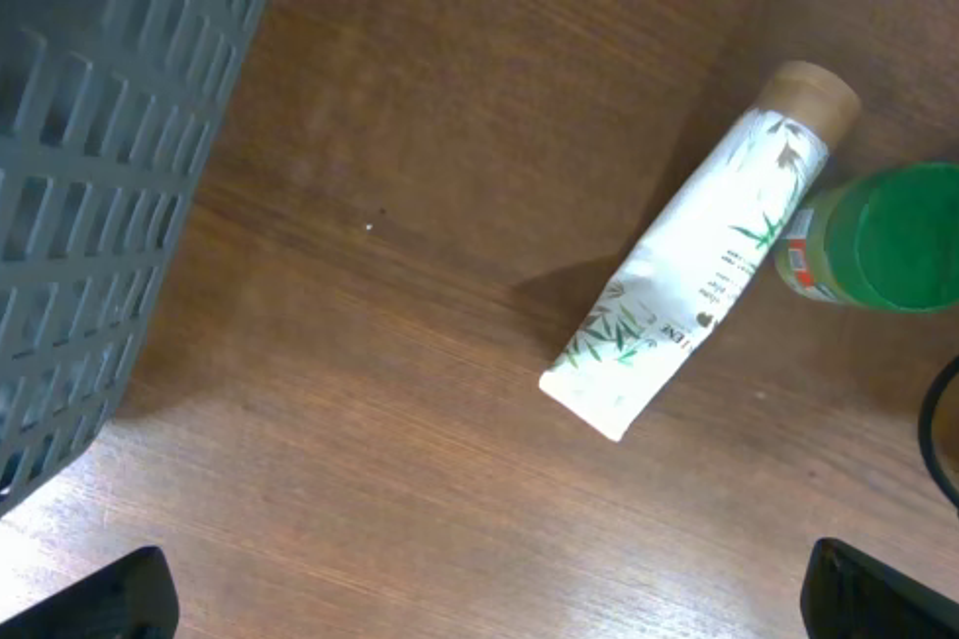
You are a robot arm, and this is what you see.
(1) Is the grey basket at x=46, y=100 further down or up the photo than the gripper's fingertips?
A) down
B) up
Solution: B
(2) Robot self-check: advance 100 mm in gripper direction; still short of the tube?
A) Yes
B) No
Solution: A
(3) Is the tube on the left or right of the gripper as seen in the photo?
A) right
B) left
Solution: A
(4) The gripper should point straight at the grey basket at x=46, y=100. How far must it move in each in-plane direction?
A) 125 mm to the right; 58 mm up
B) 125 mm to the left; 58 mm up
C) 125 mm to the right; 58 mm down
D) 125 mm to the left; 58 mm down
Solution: B
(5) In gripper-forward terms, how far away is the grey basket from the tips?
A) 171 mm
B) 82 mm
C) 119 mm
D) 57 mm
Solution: C
